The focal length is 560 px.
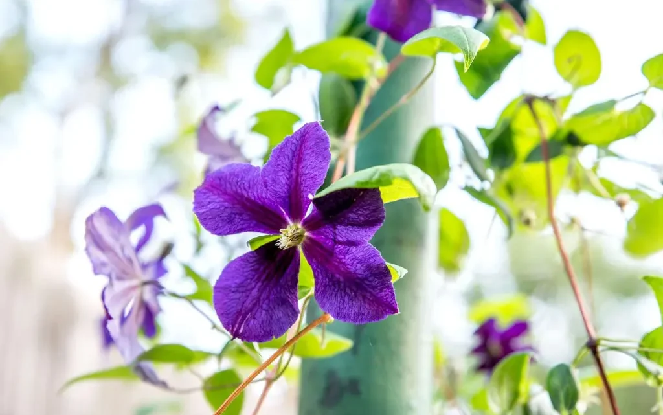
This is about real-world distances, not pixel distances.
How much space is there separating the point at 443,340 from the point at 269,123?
1.19 ft

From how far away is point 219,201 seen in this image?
9.7 inches

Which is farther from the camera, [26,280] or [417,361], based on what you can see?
[26,280]

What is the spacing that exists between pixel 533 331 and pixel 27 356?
2.75 metres

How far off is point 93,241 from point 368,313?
7.1 inches

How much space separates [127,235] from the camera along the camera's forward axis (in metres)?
0.33

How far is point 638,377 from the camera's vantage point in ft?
1.53

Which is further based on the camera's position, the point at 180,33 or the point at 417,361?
the point at 180,33

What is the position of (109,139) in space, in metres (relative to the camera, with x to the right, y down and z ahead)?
(-1.81, -0.55, 4.59)

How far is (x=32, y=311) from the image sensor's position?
2.76 m

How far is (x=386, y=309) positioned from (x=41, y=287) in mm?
2990

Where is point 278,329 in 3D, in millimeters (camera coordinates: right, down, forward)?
(-23, 52, 241)

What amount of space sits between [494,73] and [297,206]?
0.20m

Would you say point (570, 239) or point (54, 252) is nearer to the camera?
point (570, 239)

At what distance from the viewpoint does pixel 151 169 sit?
479cm

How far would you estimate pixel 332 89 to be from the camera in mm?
397

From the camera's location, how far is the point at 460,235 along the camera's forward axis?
1.70 feet

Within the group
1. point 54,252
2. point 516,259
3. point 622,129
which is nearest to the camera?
point 622,129

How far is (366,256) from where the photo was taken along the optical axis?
23 cm

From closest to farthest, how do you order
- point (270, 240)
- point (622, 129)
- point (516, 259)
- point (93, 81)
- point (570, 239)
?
point (270, 240), point (622, 129), point (570, 239), point (516, 259), point (93, 81)

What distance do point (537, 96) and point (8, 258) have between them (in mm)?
2863

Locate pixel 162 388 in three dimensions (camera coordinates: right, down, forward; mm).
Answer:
(-107, 114, 357)

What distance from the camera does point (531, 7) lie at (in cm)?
46
